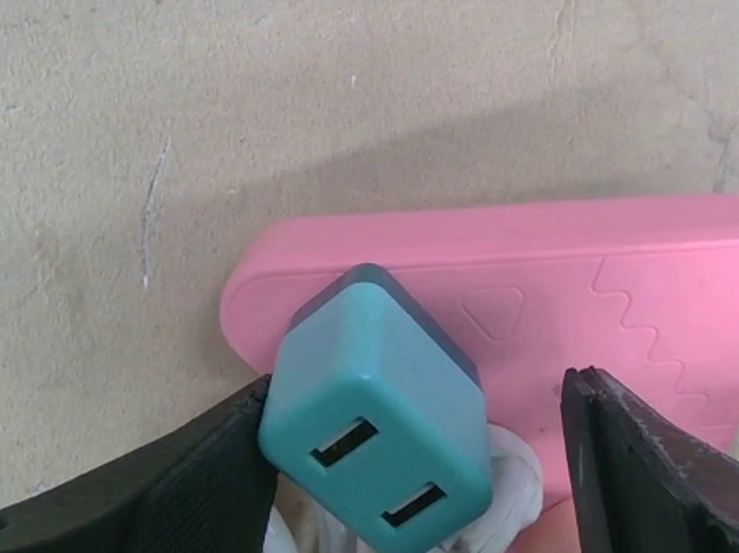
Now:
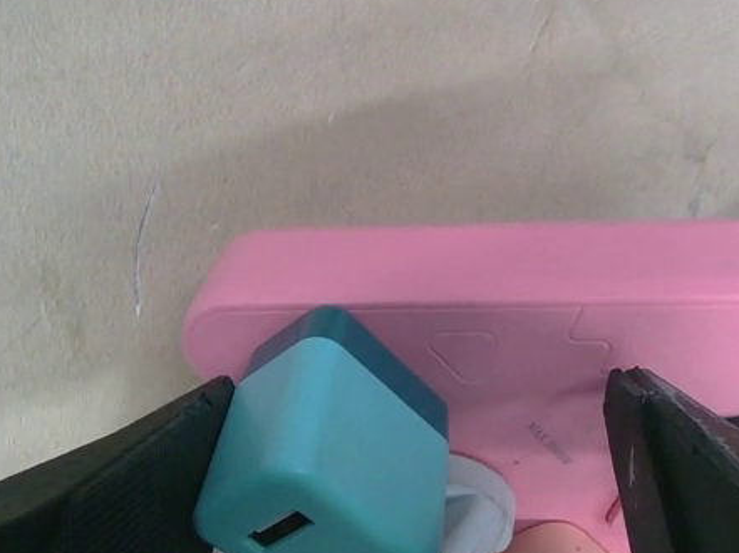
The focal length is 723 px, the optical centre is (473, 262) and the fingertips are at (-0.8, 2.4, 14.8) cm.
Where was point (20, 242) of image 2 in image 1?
[16, 201]
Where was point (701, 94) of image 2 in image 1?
[723, 73]
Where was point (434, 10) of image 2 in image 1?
out of view
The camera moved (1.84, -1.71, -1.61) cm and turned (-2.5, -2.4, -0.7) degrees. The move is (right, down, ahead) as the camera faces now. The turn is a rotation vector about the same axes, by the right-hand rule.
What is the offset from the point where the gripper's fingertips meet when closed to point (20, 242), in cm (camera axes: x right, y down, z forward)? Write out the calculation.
Match in image 1: (16, 201)
Lens distortion: small
Without the rotation = (16, 201) rotated by (2.5, 2.4, 0.7) degrees = (56, 166)
Disparity in y = 166 - 242 = -76 px
Pixels from centre = 166 - 262 = -96 px
Depth = (focal length · move down - pixels from centre · move ahead) / disparity = (723 · (-1.71) - (-96) · (-1.61)) / (-76) = (-1236.33 - 154.56) / (-76) = -1390.89 / (-76) = 18.3 cm
Right of the camera ≈ -11.6 cm
Down from the camera ≈ -0.5 cm
Offset = (right, down, depth) - fingertips = (-11.6, -0.5, 18.3) - (-0.8, 2.4, 14.8) = (-10.8, -2.9, 3.5) cm
Between the fingers? no
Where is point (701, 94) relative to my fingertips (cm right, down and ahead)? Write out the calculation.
Match in image 1: (723, 73)
Lens distortion: small
Without the rotation = (723, 73) rotated by (2.5, 2.4, 0.7) degrees = (763, 39)
Disparity in x = 763 - 701 = 62 px
Pixels from centre = 763 - 473 = 290 px
Depth = (focal length · move right - pixels from centre · move ahead) / disparity = (723 · 1.84 - 290 · (-1.61)) / 62 = (1330.32 - (-466.9)) / 62 = 1797.22 / 62 = 29.0 cm
Right of the camera = (x - centre x) · depth / focal length = (701 - 473) · 29.0 / 723 = 9.1 cm
Down from the camera = (y - centre y) · depth / focal length = (94 - 262) · 29.0 / 723 = -6.7 cm
Offset = (right, down, depth) - fingertips = (9.1, -6.7, 29.0) - (-0.8, 2.4, 14.8) = (9.9, -9.1, 14.2) cm
Between the fingers? no
